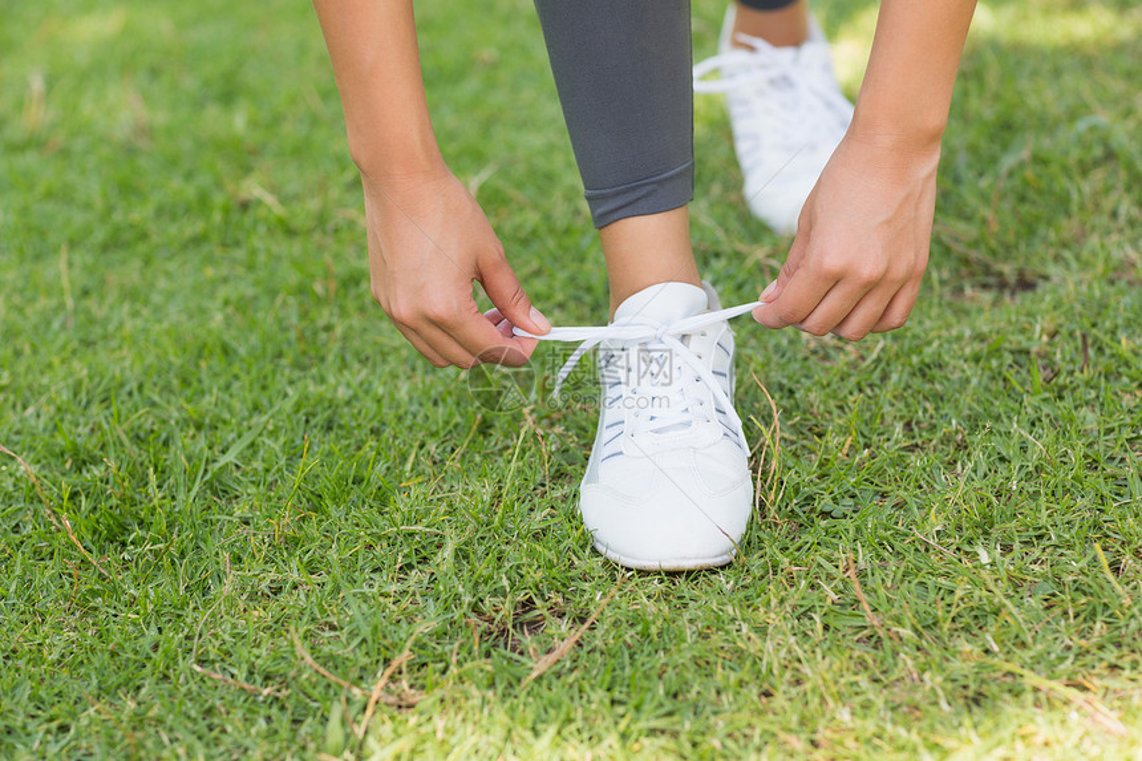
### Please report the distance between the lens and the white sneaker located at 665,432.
74.2 centimetres

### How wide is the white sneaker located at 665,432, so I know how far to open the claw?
8.2 centimetres

